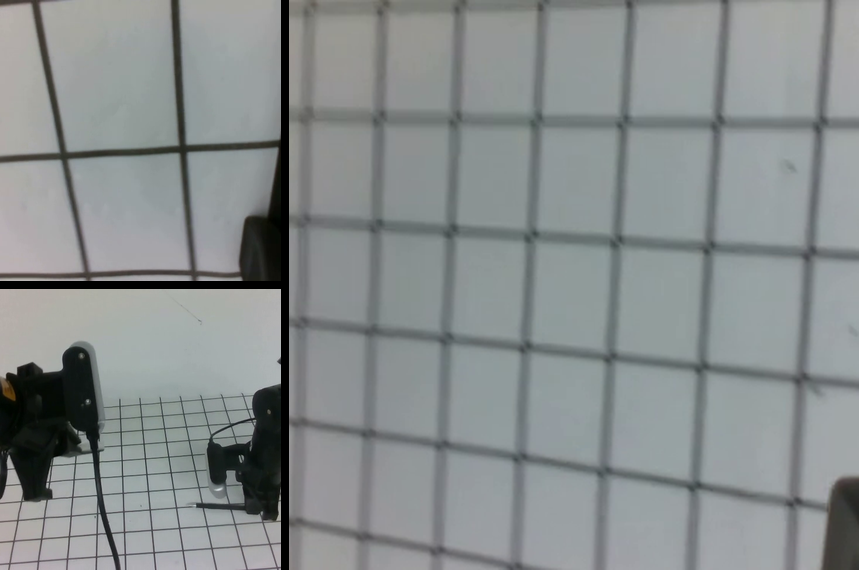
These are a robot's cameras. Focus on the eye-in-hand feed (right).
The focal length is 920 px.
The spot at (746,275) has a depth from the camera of 41.5cm.
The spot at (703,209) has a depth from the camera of 42.5cm.
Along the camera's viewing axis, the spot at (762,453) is 40.7cm out.
